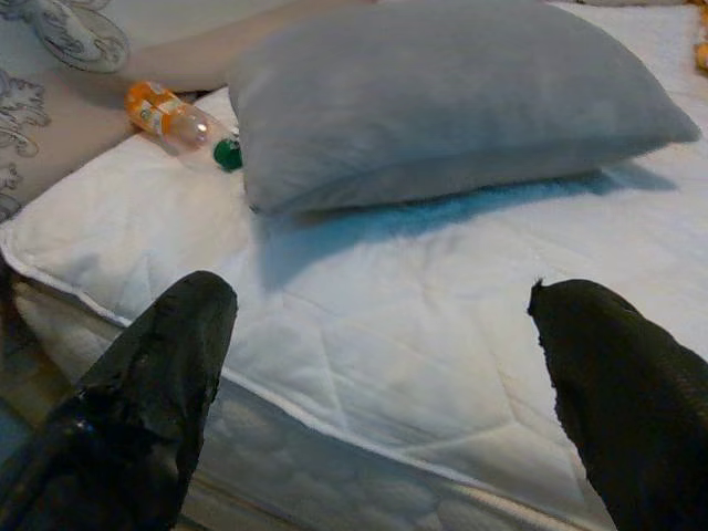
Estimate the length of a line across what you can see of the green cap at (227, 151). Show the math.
Actual size: about 3.3 cm
Endpoints: (227, 138), (227, 170)
Size in the image = 170 - 138 = 32 px
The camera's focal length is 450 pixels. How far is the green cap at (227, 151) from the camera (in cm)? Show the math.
Distance from the camera = focal length * actual size / size in the image = 450 * 3.3 / 32 = 46.4 cm
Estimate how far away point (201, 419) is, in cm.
7.8
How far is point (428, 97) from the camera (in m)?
0.332
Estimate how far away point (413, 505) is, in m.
0.336
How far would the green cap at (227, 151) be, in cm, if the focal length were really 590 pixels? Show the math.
Distance from the camera = focal length * actual size / size in the image = 590 * 3.3 / 32 = 60.8 cm
